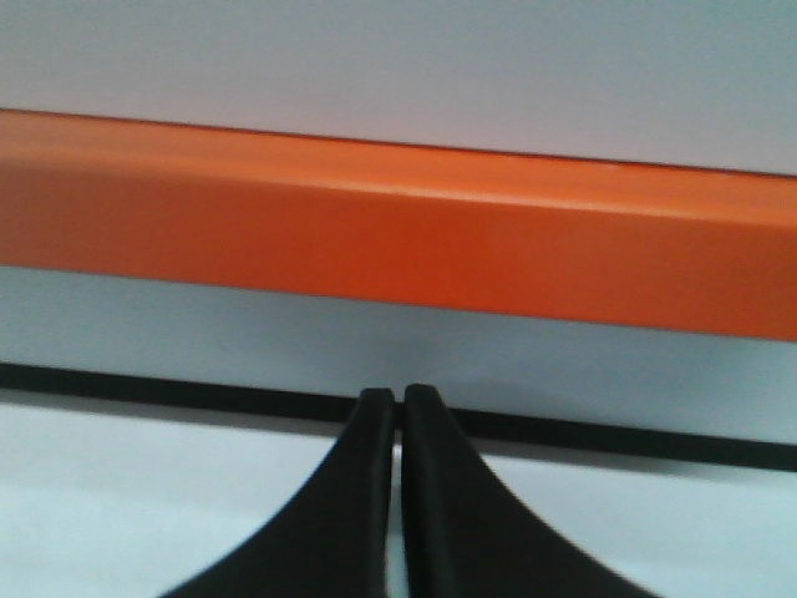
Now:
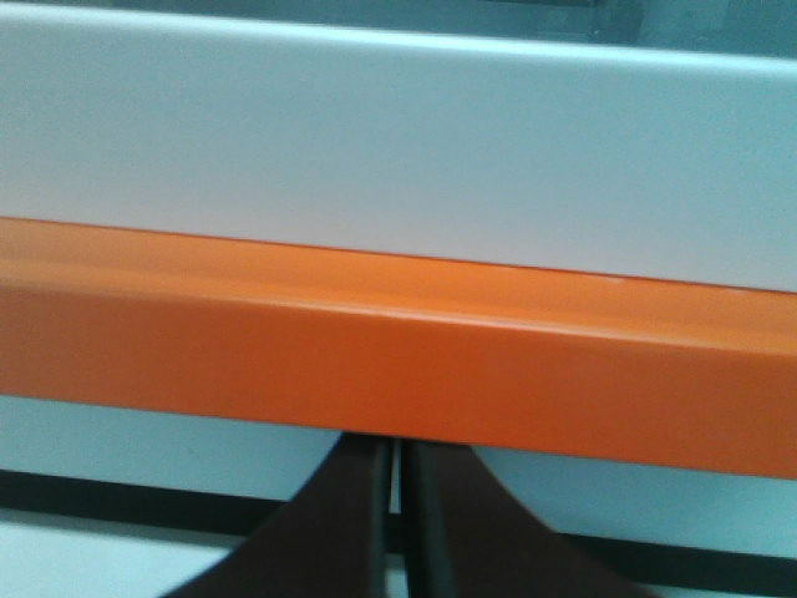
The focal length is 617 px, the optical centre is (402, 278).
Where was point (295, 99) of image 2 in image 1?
out of view
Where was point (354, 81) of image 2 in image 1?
out of view
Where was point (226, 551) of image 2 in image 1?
[253, 432]
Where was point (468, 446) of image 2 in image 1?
on the gripper
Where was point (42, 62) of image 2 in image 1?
out of view
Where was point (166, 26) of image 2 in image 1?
out of view
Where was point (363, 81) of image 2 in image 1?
out of view
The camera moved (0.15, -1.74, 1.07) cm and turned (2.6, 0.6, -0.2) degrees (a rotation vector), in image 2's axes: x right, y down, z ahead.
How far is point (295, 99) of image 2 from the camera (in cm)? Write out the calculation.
Match in image 1: out of view, so can't triangulate
Depth ≈ 9.6 cm
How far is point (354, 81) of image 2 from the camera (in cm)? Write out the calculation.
Match in image 1: out of view, so can't triangulate
Depth ≈ 9.4 cm
